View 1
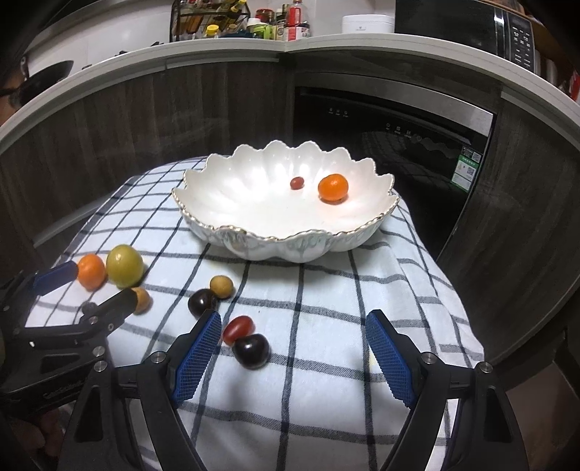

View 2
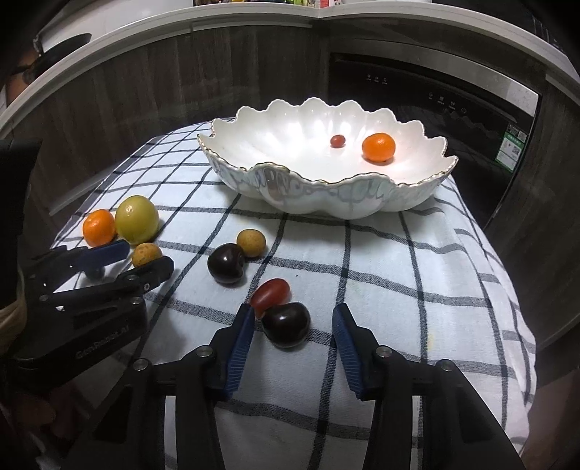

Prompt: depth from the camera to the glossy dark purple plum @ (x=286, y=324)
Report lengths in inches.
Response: 4.6 inches

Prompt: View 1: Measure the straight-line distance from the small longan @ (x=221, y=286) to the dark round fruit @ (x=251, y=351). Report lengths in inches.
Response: 2.9 inches

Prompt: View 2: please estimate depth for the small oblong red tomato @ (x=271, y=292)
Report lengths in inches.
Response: 5.4 inches

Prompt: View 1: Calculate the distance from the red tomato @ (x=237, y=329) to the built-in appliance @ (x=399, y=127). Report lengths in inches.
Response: 19.8 inches

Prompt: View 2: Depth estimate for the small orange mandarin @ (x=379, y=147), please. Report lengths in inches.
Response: 9.9 inches

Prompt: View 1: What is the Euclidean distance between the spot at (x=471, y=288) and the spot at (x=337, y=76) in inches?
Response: 24.9 inches

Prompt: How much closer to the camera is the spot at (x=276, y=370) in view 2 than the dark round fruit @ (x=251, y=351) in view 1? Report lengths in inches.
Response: 1.3 inches

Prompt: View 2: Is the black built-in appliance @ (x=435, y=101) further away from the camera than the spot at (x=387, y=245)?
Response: yes

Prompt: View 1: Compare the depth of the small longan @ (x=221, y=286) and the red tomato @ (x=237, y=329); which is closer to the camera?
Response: the red tomato

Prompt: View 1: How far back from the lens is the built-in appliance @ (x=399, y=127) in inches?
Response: 15.9 inches

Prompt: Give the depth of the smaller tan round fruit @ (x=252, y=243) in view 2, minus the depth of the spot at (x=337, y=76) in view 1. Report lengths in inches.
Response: -11.5 inches

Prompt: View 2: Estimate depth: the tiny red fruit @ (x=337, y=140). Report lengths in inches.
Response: 11.7 inches

